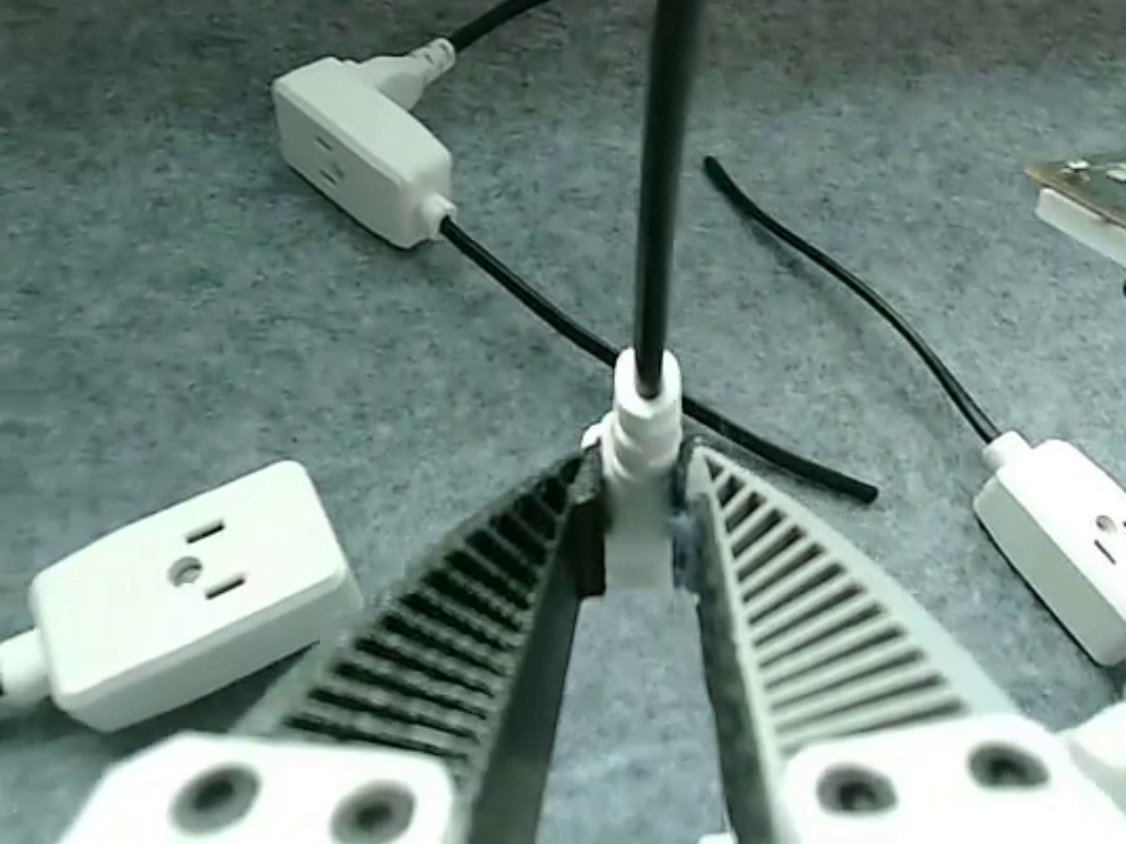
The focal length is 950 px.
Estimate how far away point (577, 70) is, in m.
0.333
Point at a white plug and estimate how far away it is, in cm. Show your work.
Pixel: (226, 581)
Edges: (127, 527), (201, 695)
Span in pixels = √((201 - 127)² + (695 - 527)²) = 184 px
True span ≈ 3.2 cm
Distance from the camera = focal length · true span / span in pixels = 950 · 3.2 / 184 = 16.5 cm
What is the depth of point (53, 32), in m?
0.280
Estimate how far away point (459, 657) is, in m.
0.091
